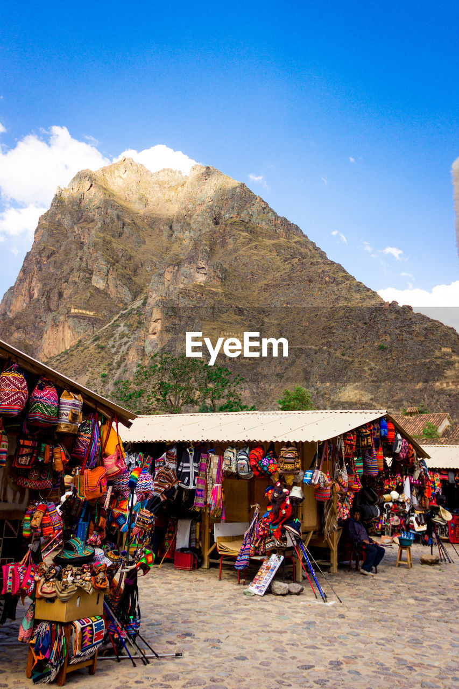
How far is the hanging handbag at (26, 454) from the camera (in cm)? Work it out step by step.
Edges: (29, 437), (22, 468)
Real span ≈ 29.9 cm
Apparent span = √((29 − 22)² + (468 − 437)²) = 32 px
Focal length ≈ 540 px
Depth = focal length × real span ÷ apparent span = 540 × 29.9 ÷ 32 = 504.6 cm
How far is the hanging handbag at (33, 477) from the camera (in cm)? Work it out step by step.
Edges: (15, 478), (51, 477)
Real span ≈ 34.8 cm
Apparent span = √((51 − 15)² + (478 − 477)²) = 36 px
Depth = focal length × real span ÷ apparent span = 540 × 34.8 ÷ 36 = 522.0 cm
